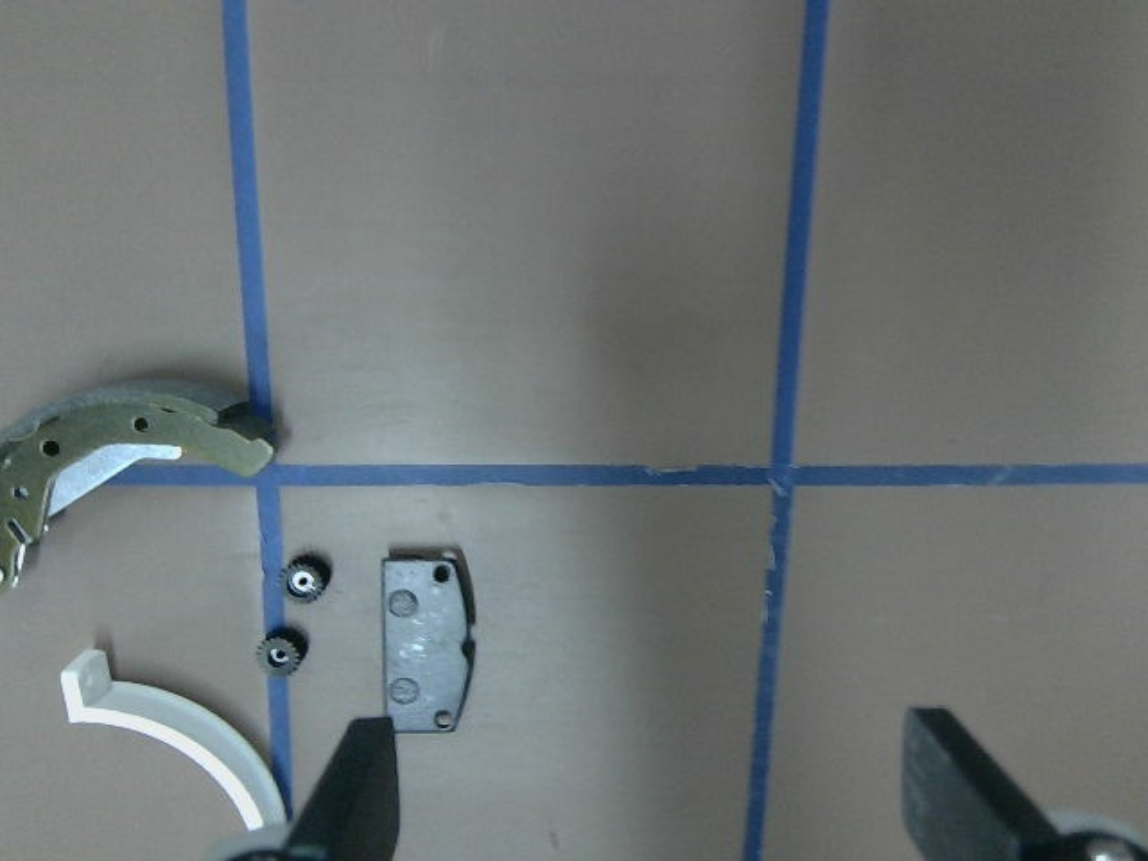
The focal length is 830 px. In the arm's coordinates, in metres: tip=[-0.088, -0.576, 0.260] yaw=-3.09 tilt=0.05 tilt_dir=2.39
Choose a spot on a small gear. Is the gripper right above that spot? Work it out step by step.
Small gear: pixel (280, 653)
Going straight down, the gripper lands at: (591, 479)
Offset right in the image: about -0.155 m
Offset up in the image: about -0.084 m
Image right, in the arm's axes = (cos(yaw), sin(yaw)) = (cos(-3.09), sin(-3.09)) = (-0.999, -0.052)
Image up, in the arm's axes = (-sin(yaw), cos(yaw)) = (0.052, -0.999)
Move = offset right * image right + offset up * image up = -0.155 * (-0.999, -0.052) + (-0.084) * (0.052, -0.999) = (0.150, 0.092) m
Target = tip + move = (-0.088, -0.576) + (0.150, 0.092) = (0.062, -0.484) m
Distance to move = sqrt(0.150^2 + 0.092^2) = 0.176 m
Lined up (within 0.02 m)? 0.176 >= 0.02, so no
